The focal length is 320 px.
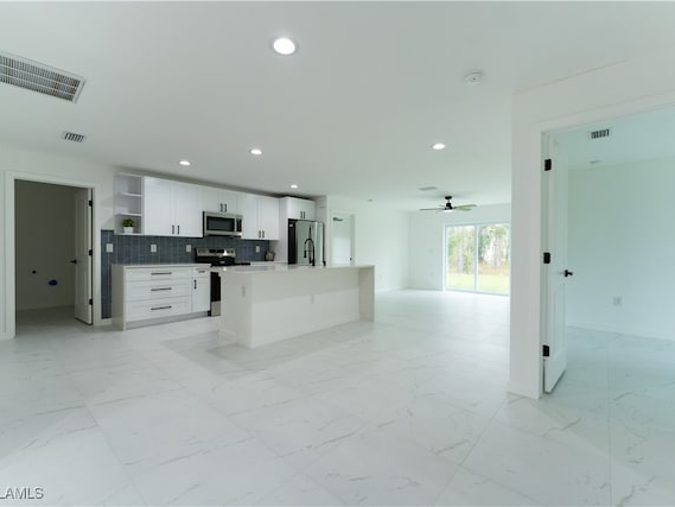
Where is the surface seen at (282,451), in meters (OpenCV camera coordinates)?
(-0.31, 1.12, 1.83)

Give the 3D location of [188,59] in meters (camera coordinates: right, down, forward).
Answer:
(-0.98, -1.26, 2.12)

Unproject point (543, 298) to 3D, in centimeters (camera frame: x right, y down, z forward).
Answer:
(161, 35, 251)

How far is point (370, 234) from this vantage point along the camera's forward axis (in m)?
8.87

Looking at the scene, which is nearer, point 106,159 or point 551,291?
point 551,291

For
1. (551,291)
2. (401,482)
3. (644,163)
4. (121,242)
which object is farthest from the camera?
(121,242)

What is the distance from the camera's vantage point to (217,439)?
6.36ft

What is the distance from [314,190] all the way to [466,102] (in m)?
4.31

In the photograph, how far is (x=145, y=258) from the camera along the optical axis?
530 cm

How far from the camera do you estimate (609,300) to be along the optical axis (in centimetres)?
460

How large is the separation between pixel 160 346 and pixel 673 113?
564 centimetres

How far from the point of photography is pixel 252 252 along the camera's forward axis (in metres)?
6.71

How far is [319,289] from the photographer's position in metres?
4.62

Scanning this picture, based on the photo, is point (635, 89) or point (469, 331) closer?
point (635, 89)

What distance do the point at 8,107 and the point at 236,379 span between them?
3.13 metres

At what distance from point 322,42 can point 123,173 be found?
14.4 feet

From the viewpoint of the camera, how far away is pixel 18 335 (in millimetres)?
4249

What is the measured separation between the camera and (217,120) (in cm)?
313

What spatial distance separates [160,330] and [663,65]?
5.67 m

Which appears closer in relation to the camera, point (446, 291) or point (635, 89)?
point (635, 89)

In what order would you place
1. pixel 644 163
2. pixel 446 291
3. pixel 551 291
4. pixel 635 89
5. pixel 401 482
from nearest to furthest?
pixel 401 482, pixel 635 89, pixel 551 291, pixel 644 163, pixel 446 291

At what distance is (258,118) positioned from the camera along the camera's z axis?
3.07 metres

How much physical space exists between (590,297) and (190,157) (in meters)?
6.03
